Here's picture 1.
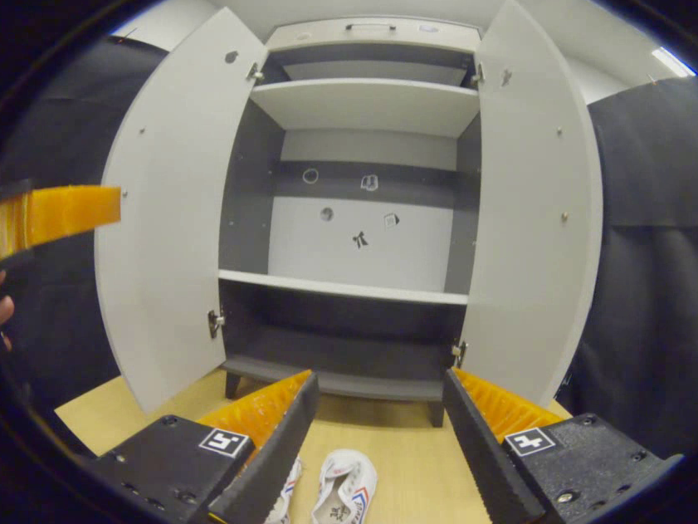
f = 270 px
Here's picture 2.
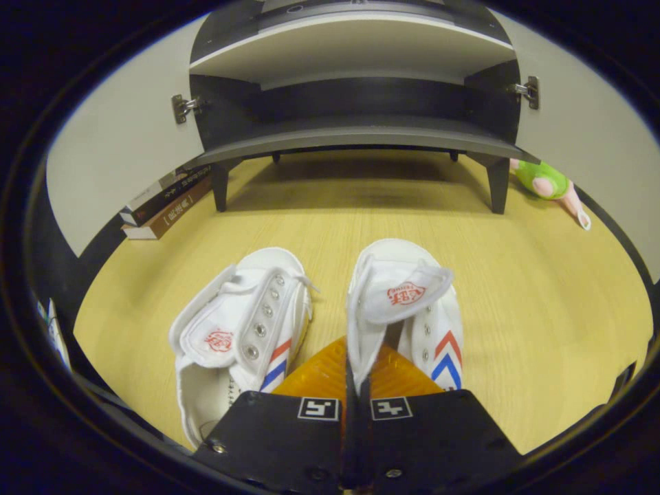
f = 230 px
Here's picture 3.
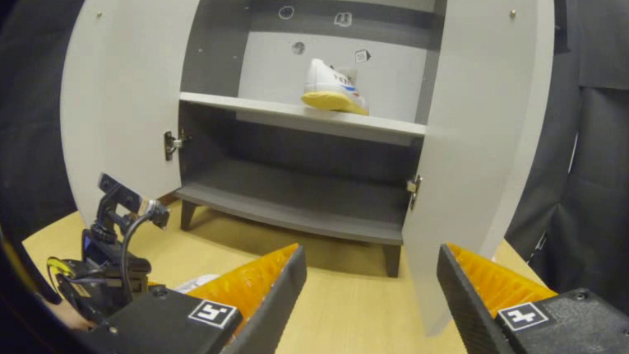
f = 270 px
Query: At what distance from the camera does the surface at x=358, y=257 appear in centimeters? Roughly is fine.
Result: ~51 centimeters
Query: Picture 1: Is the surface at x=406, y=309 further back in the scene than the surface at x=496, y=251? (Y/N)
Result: Y
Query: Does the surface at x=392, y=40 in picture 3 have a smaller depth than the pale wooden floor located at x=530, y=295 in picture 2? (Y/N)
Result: N
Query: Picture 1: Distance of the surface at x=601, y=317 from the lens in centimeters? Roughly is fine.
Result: ~69 centimeters
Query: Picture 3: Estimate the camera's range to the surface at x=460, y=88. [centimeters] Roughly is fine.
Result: ~22 centimeters
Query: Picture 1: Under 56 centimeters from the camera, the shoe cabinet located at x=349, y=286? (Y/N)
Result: Y
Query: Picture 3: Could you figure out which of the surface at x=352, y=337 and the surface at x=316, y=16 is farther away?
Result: The surface at x=316, y=16
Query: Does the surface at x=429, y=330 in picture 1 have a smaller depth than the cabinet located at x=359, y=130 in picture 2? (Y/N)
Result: N
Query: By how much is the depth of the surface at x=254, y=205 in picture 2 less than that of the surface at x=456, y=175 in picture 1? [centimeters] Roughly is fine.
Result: 28 centimeters
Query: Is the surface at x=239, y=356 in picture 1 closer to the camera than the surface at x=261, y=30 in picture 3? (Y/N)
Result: Y
